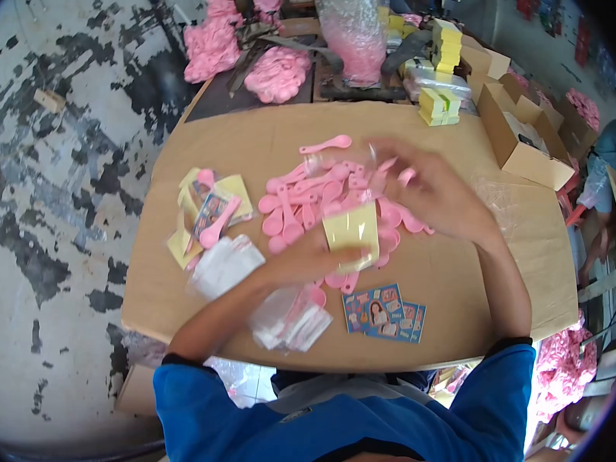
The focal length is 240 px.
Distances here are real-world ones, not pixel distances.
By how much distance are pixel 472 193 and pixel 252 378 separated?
1.197m

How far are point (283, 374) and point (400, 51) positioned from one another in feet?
3.133

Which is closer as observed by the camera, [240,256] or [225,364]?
[240,256]

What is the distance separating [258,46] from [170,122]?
732mm

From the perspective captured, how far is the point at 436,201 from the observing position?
18.8 centimetres

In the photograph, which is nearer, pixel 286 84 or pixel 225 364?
pixel 286 84

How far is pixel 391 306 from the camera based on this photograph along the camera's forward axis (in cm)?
33.8

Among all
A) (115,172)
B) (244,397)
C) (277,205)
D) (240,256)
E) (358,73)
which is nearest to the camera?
(240,256)

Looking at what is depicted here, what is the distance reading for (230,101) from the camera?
2.003 ft

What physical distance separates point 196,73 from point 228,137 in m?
0.471

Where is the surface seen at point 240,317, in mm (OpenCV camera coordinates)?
(-88, 116, 291)

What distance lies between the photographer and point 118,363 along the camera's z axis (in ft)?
2.285

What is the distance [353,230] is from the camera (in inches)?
10.04

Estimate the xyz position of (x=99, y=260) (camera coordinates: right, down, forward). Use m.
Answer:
(-0.860, 0.128, 0.693)

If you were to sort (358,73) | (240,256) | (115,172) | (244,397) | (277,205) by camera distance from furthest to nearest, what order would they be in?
(244,397) > (115,172) > (358,73) > (277,205) > (240,256)

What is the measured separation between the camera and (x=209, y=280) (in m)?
0.375

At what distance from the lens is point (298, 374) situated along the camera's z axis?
54.1cm

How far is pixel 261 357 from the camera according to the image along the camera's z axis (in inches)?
12.46

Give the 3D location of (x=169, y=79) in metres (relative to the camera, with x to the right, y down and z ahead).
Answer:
(-0.766, -0.871, 0.967)

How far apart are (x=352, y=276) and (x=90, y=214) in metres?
0.980

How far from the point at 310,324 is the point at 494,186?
475mm

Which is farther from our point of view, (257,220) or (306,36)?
(306,36)

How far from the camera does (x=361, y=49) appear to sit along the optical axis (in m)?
0.488
